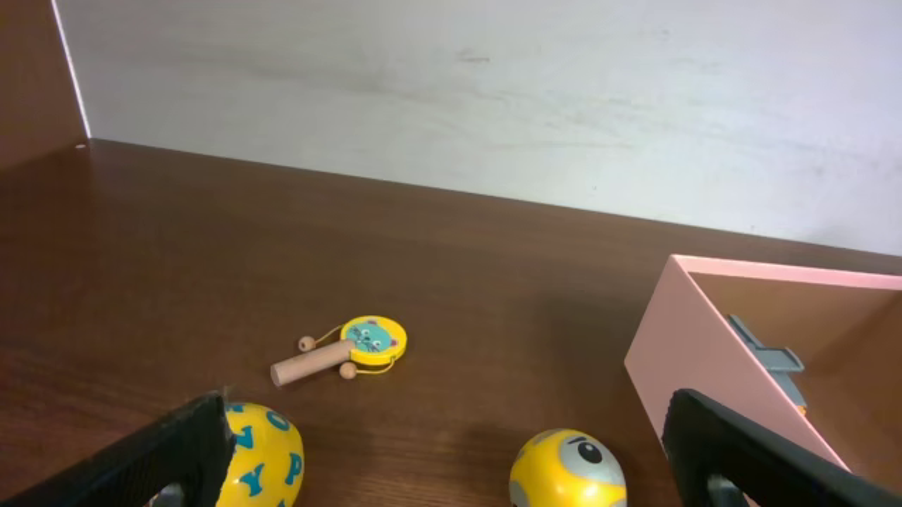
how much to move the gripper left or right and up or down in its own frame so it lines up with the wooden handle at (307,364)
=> The sideways and vertical offset from the gripper's axis to the wooden handle at (307,364) is 9.7 cm to the left and 12.9 cm down.
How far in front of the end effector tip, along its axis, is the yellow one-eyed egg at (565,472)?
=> 7.8 cm ahead.
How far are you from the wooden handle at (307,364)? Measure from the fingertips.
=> Estimated at 23.6 cm.
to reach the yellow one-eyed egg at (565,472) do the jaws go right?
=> Yes
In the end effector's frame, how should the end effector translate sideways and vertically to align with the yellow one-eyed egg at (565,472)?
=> You'd move 5.4 cm to the right and 11.5 cm down.
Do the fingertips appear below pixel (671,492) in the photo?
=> No.
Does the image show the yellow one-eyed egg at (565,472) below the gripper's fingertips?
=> Yes.
